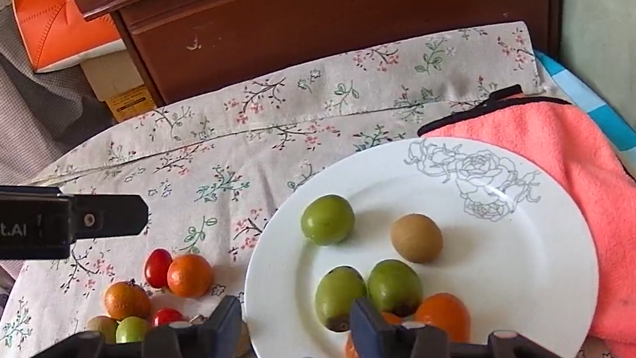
Q: Measured side to side, is the orange located at (190, 277) larger than 0.7 in? (yes/no)
A: yes
Q: Let's figure out how wide the green fruit located at (326, 220) is. [inches] Digits only.
A: 1.3
Q: Of the two, the green fruit located at (326, 220) and the white plate, which one is farther back?
A: green fruit
Q: How far are the green fruit located at (326, 220) and the white plate located at (519, 256) from each other, in inches? Digits only.
A: 4.5
